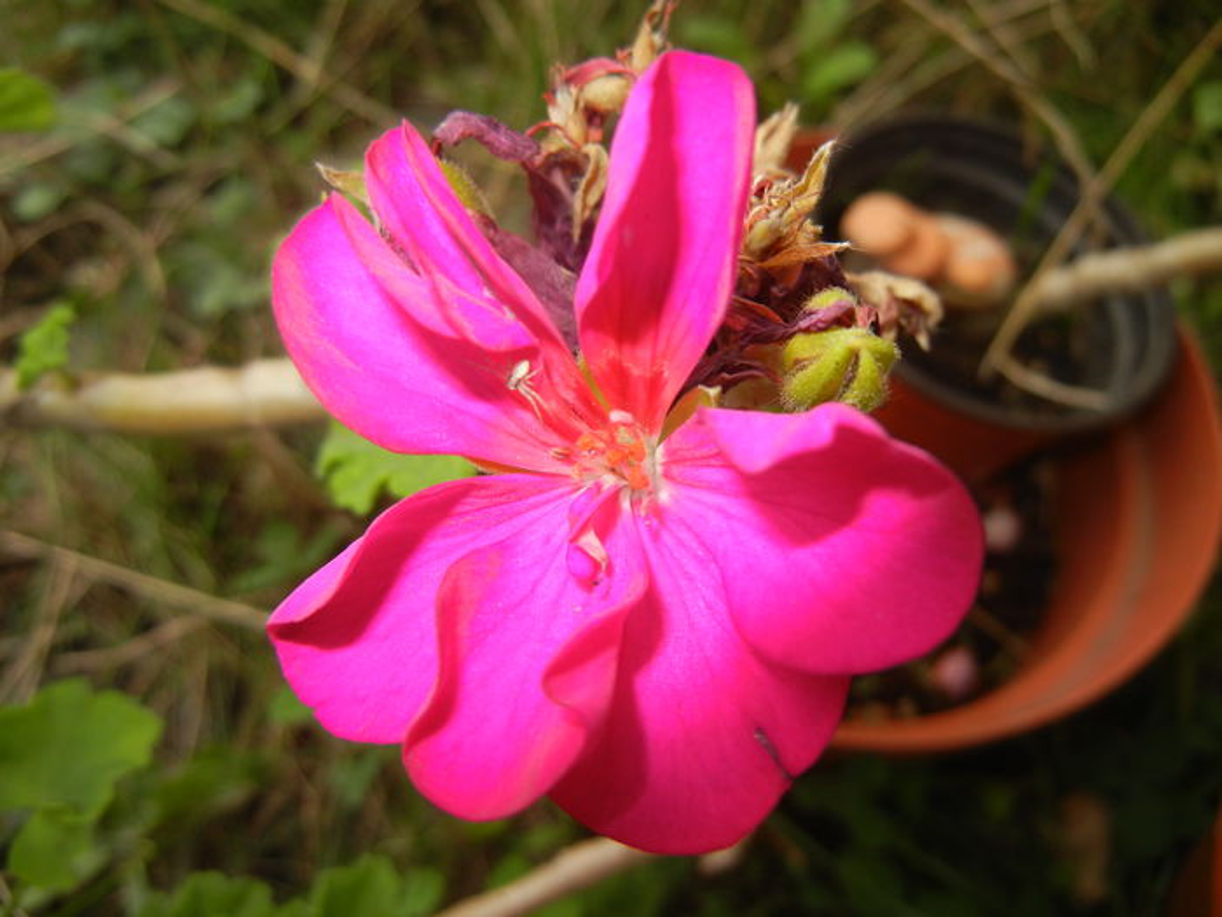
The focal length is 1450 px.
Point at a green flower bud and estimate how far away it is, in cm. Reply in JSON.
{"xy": [837, 369], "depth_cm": 8.7}
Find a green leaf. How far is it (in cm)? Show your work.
Pixel: (377, 470)
Opposite edges: (315, 467), (473, 472)
Span in the image = √((473 - 315)² + (472 - 467)²) = 158 px
Physical span ≈ 1.4 cm
Depth = focal length × physical span / span in the image = 1450 × 1.4 / 158 = 12.8 cm
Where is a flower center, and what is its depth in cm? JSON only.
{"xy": [613, 455], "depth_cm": 9.9}
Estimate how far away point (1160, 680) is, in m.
0.188
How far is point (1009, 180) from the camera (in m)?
0.182
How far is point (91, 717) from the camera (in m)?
0.142
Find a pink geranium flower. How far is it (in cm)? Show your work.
Pixel: (597, 514)
Opposite edges: (409, 130), (737, 835)
Span in the image = √((737 - 409)² + (835 - 130)²) = 778 px
Physical span ≈ 4.9 cm
Depth = focal length × physical span / span in the image = 1450 × 4.9 / 778 = 9.1 cm
